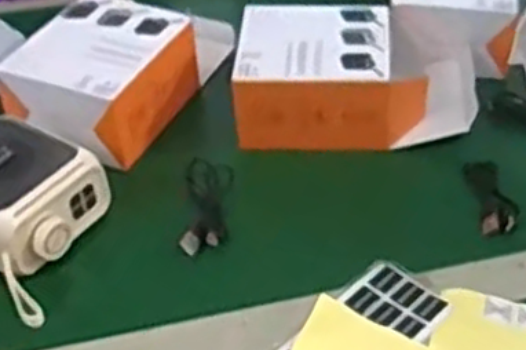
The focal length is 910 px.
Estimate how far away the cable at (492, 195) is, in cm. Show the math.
Edges: (480, 161), (504, 235)
Physical span ≈ 5.4 cm
Apparent span = √((504 - 480)² + (235 - 161)²) = 78 px
Distance from the camera = focal length × physical span / apparent span = 910 × 5.4 / 78 = 63.0 cm
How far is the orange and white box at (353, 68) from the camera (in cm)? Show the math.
Edges: (231, 78), (474, 78)
Physical span ≈ 18.3 cm
Apparent span = 474 - 231 = 243 px
Distance from the camera = focal length × physical span / apparent span = 910 × 18.3 / 243 = 68.5 cm
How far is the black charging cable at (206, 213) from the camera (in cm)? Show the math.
Edges: (203, 159), (193, 257)
Physical span ≈ 6.7 cm
Apparent span = √((203 - 193)² + (257 - 159)²) = 99 px
Distance from the camera = focal length × physical span / apparent span = 910 × 6.7 / 99 = 61.6 cm
